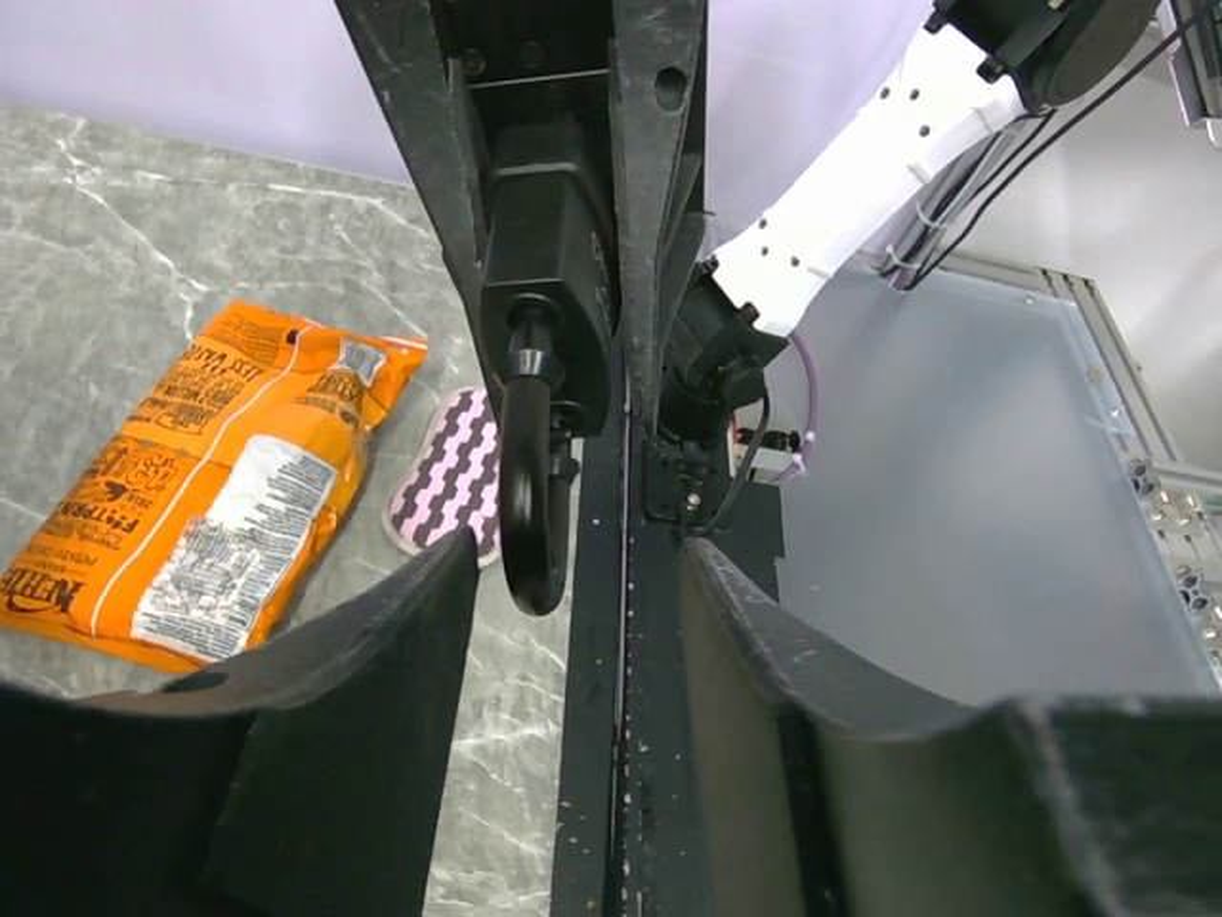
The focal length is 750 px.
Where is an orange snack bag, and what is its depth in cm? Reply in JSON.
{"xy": [167, 564], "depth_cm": 43.8}
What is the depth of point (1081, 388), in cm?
79.0
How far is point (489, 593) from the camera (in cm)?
51.0
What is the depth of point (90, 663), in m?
0.43
